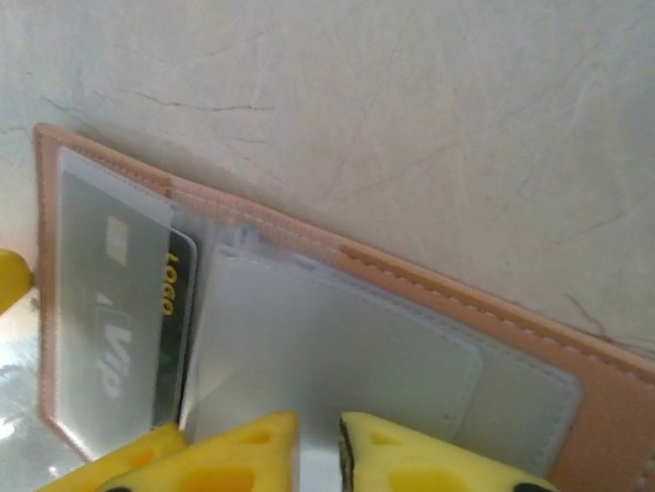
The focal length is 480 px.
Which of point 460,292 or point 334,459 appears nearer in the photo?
point 460,292

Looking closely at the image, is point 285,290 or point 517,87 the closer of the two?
point 517,87

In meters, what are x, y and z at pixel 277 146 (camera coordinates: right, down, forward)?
(-0.010, -0.020, 0.096)

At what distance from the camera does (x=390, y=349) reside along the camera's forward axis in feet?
0.286

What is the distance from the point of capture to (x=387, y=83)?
8.2 centimetres

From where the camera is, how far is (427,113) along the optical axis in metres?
0.079

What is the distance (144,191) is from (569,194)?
3.50 inches

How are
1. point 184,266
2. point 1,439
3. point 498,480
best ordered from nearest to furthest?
point 498,480 < point 184,266 < point 1,439

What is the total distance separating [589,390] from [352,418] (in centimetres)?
3.8

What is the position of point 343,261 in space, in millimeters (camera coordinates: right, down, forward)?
(3, 3, 90)

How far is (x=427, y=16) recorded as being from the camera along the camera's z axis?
0.076 meters

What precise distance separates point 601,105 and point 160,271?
3.66 inches

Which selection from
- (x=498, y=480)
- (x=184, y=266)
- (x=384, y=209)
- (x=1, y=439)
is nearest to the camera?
(x=498, y=480)

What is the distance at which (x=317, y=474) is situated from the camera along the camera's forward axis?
4.04 inches

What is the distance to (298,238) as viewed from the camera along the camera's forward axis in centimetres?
9.5

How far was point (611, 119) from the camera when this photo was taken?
0.065 m

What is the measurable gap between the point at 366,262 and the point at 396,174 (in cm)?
1.7

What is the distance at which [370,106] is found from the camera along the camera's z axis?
8.4cm

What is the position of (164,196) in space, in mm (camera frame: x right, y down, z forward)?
(-38, -11, 110)

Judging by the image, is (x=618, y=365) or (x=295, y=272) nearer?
(x=618, y=365)

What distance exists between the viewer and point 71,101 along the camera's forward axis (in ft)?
0.436
